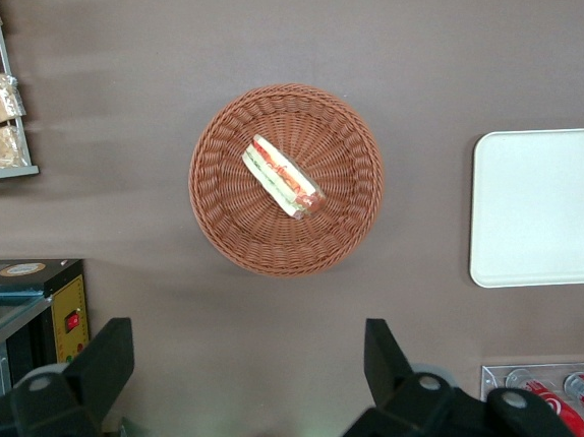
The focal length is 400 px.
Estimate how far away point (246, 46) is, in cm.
58.9
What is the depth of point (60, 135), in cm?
60.2
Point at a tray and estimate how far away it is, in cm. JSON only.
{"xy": [537, 223], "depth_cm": 63.9}
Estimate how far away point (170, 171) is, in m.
0.617
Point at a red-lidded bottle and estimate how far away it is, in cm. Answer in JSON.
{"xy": [519, 378], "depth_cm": 69.2}
